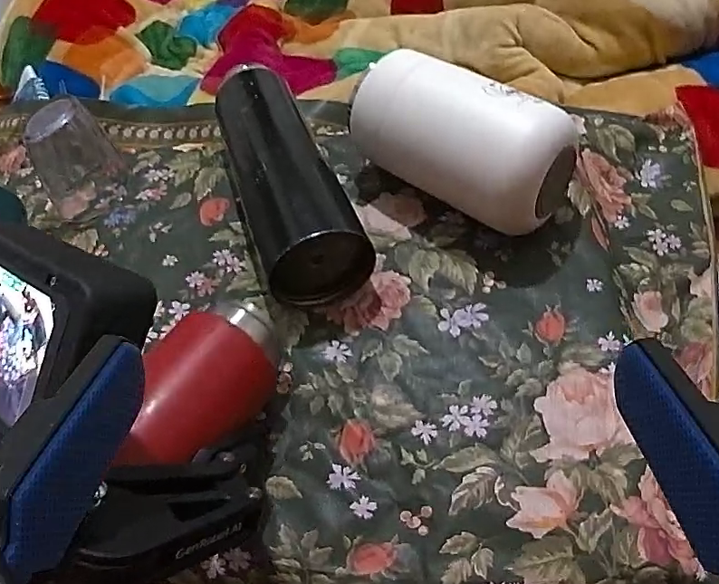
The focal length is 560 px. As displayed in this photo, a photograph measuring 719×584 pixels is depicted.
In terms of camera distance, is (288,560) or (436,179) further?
(436,179)

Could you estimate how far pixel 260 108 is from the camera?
0.361m

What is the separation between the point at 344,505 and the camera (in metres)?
0.259

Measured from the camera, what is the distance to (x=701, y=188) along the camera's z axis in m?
0.401

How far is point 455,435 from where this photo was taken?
0.905ft

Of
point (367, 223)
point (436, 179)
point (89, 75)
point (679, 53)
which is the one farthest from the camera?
point (89, 75)

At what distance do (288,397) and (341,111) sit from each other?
34.8 cm

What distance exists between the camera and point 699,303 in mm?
353

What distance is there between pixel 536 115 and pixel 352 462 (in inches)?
8.22

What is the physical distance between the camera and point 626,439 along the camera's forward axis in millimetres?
256

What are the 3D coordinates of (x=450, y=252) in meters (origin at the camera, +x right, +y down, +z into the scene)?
(0.056, -0.024, 0.344)

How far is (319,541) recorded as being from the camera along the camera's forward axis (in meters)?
0.249

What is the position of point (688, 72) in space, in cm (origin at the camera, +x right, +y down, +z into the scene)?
(39.4, -24.4, 54.4)

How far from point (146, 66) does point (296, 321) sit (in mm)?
589

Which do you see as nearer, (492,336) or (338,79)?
(492,336)

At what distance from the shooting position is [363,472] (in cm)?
26.9

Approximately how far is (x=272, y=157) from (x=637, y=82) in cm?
46.9
